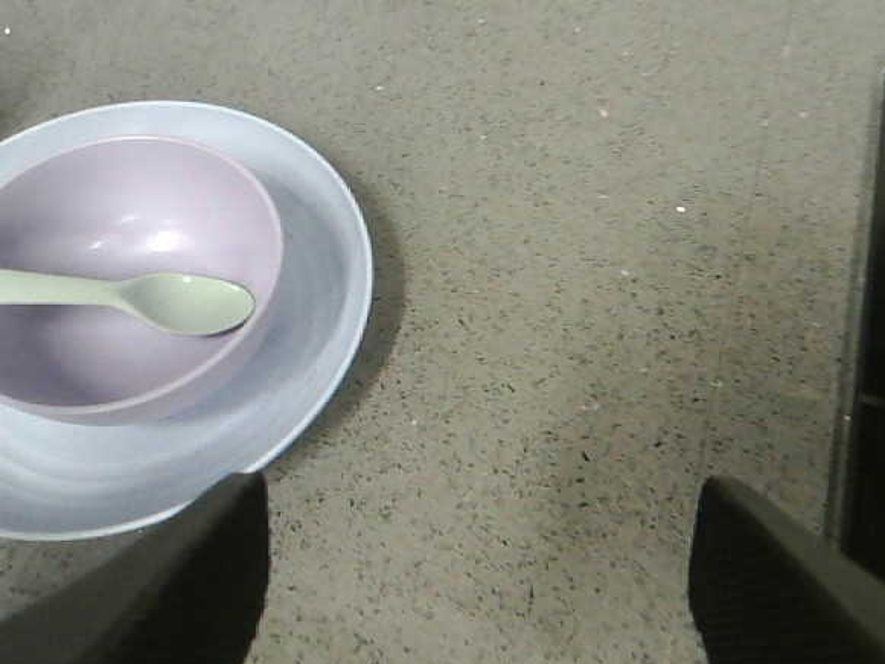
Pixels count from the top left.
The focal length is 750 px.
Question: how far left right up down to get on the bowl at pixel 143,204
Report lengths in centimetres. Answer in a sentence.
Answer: The sideways and vertical offset from the gripper's axis to the bowl at pixel 143,204 is 15.8 cm left and 0.2 cm up.

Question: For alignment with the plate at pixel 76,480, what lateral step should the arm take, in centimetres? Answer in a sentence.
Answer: The off-center distance of the plate at pixel 76,480 from the gripper centerline is 16.6 cm left.

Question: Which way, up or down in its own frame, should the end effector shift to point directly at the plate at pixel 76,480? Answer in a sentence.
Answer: For pointing at the plate at pixel 76,480, the required vertical shift in the gripper's own frame is down.

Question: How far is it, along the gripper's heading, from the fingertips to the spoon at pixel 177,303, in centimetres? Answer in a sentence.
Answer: The fingertips would come level with the spoon at pixel 177,303 after a forward move of 21.5 cm.

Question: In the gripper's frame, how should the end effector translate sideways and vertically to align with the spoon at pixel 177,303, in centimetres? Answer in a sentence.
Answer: In the gripper's frame, pointing the fingers straight at the spoon at pixel 177,303 calls for a shift of 13.5 cm left and 3.4 cm down.

